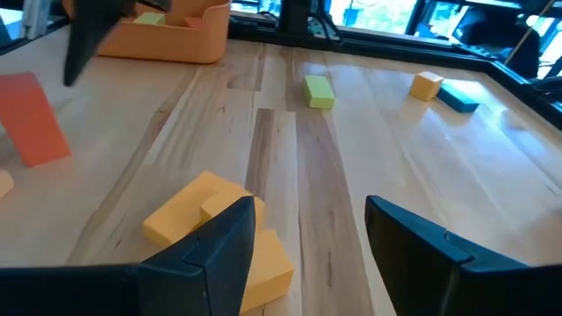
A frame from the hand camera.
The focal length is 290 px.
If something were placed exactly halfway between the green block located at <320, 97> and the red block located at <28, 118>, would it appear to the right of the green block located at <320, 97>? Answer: no
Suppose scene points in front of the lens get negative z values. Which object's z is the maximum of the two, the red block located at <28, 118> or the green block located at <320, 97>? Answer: the red block
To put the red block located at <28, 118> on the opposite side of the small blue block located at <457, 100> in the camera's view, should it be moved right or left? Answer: right
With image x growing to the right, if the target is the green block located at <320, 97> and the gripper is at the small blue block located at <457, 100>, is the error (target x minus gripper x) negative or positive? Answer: negative
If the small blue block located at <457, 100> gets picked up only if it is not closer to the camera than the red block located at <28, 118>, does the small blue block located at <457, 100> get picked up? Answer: yes
